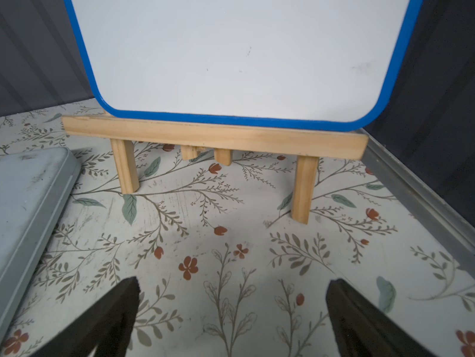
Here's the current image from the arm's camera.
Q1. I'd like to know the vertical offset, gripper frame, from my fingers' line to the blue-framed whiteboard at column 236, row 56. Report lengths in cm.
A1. up by 9.4 cm

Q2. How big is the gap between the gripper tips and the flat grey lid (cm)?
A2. about 21.2 cm

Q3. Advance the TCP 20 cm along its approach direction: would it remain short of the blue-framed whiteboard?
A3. no

